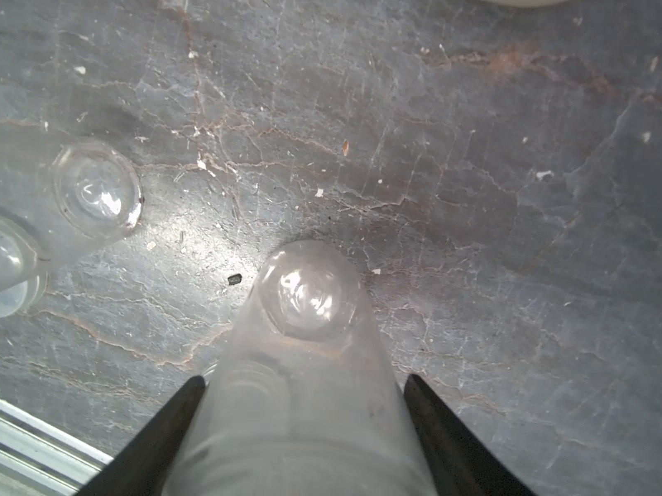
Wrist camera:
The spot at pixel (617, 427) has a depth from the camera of 20 cm.
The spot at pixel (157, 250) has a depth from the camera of 15 cm.
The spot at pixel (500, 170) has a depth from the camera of 15 cm.
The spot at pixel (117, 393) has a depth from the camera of 18 cm.
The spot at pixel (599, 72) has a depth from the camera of 14 cm.
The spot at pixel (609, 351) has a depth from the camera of 18 cm.
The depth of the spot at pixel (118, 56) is 13 cm.
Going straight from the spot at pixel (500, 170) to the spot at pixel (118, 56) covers 20 cm.
